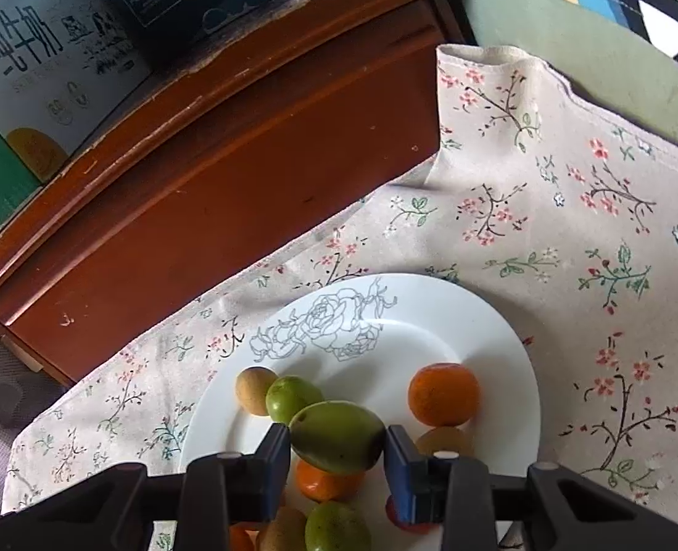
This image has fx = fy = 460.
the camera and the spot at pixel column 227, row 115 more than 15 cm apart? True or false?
True.
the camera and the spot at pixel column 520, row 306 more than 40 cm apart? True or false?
False.
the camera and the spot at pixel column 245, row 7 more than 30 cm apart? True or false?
True.
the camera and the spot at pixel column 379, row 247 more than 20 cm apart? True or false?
True.
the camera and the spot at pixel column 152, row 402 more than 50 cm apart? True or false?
False.
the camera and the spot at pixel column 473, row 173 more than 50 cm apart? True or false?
False.
